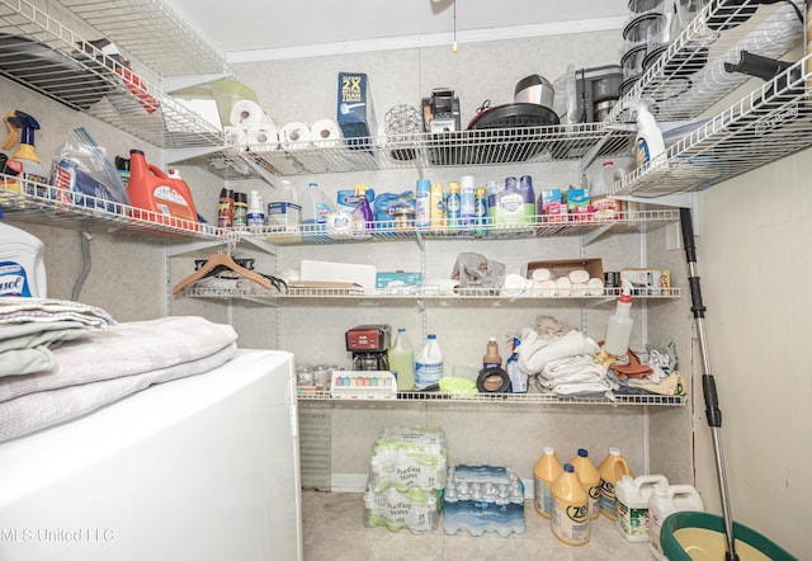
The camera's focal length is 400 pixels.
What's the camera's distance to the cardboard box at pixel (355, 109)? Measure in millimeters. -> 1547
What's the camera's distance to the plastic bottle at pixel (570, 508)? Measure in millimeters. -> 1522
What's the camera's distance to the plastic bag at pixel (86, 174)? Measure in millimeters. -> 1127
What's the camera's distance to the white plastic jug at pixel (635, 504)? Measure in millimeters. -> 1530
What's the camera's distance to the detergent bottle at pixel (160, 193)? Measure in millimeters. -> 1331
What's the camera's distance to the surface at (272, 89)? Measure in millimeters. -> 1908
